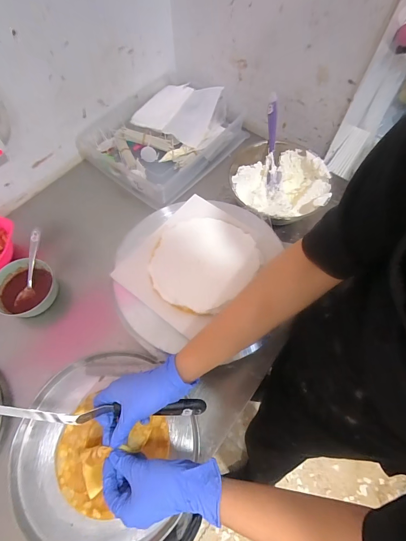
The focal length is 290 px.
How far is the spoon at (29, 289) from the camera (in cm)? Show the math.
Edge pixels: (36, 228), (17, 306)
Actual size parallel to the image plane ≈ 15.9 cm
Apparent size = √((36 − 17)² + (306 − 228)²) = 80 px
Depth = focal length × actual size / apparent size = 290 × 15.9 / 80 = 57.6 cm
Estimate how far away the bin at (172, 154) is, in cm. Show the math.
Edge pixels: (115, 183), (221, 93)
Actual size parallel to the image plane ≈ 36.2 cm
Apparent size = √((221 − 115)² + (183 − 93)²) = 139 px
Depth = focal length × actual size / apparent size = 290 × 36.2 / 139 = 75.5 cm
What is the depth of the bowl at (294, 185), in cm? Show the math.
Edge pixels: (230, 183), (331, 183)
Actual size parallel to the image plane ≈ 22.6 cm
Apparent size = 331 − 230 = 101 px
Depth = focal length × actual size / apparent size = 290 × 22.6 / 101 = 64.9 cm
